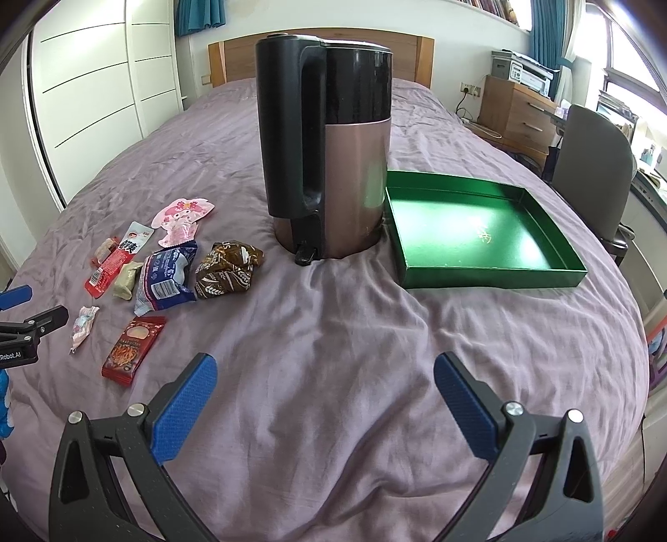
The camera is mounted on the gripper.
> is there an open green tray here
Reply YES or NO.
YES
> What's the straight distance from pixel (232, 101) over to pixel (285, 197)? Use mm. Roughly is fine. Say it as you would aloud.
One thousand two hundred eighty-nine millimetres
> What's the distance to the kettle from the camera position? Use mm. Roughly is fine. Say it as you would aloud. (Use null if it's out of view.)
Two hundred eight millimetres
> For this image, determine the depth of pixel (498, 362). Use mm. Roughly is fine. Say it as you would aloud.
One hundred eighty-three millimetres
